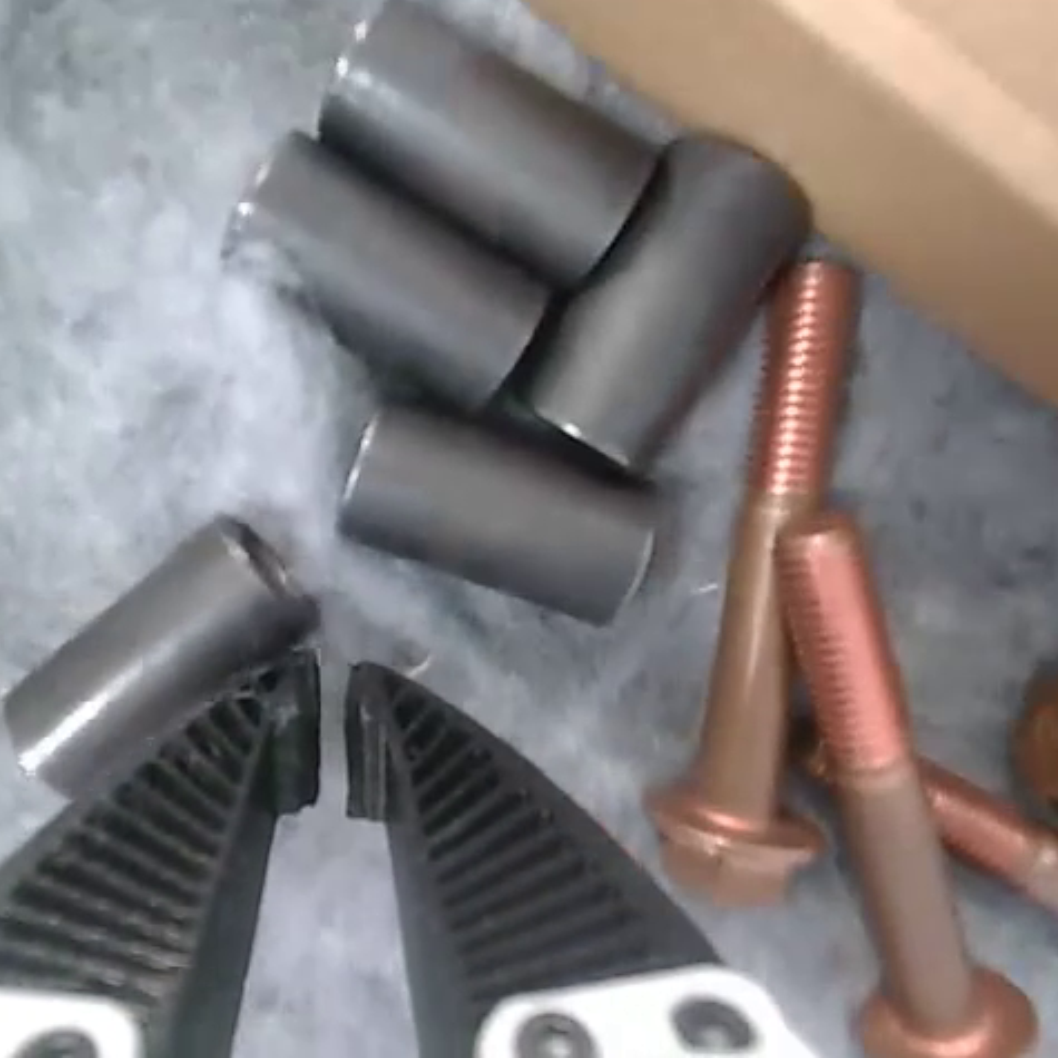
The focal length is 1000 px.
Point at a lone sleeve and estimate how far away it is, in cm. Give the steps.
Position in the image: (159, 660)
Edges: (15, 751), (282, 565)
Size in the image = sqrt((282 - 15)**2 + (751 - 565)**2) = 325 px
Actual size ~ 4.0 cm
Distance from the camera = focal length * actual size / size in the image = 1000 * 4.0 / 325 = 12.3 cm
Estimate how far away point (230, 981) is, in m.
0.095
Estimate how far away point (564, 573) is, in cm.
11.8
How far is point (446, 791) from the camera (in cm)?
10.8
